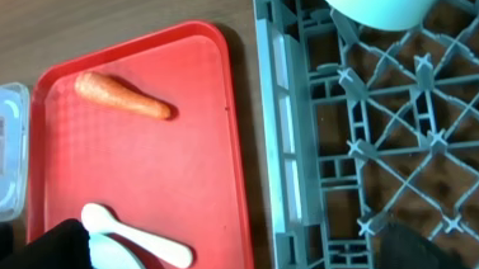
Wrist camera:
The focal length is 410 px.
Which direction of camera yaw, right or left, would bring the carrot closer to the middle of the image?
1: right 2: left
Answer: 2
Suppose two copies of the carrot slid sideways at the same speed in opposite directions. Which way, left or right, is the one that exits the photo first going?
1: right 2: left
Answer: 2
